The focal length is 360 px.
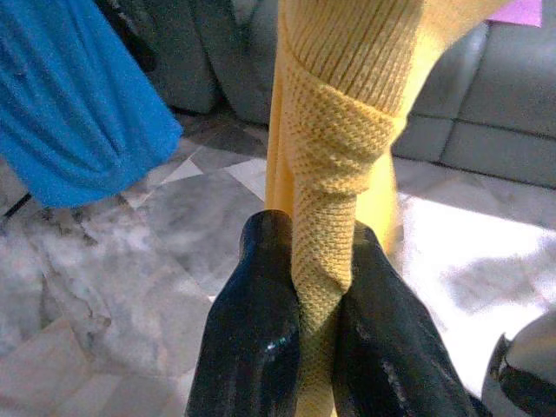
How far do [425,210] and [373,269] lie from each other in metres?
1.023

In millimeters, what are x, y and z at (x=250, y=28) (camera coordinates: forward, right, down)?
(927, -81, -477)

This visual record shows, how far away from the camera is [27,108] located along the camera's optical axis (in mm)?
768

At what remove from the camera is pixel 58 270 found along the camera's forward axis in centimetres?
99.3

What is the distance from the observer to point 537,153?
895mm

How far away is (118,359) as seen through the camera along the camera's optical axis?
833 millimetres

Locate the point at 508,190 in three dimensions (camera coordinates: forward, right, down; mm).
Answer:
(1013, 660, -51)

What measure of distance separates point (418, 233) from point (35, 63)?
0.994 metres

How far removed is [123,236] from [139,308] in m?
0.247

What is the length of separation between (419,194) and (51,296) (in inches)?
42.26

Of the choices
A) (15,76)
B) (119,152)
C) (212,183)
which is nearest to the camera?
(15,76)

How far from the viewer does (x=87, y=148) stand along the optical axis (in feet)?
2.844

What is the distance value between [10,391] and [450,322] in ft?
3.412

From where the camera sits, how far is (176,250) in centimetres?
99.1

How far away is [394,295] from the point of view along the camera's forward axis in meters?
0.060

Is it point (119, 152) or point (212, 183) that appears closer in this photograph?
point (119, 152)

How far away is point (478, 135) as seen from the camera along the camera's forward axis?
0.919 m

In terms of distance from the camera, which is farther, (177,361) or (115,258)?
(115,258)

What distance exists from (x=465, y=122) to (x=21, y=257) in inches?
51.35

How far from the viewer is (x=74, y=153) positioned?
857mm

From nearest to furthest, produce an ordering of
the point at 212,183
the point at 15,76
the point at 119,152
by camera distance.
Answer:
the point at 15,76
the point at 119,152
the point at 212,183

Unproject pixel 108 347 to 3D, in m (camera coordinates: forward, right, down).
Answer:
(0.852, -0.422, 0.339)
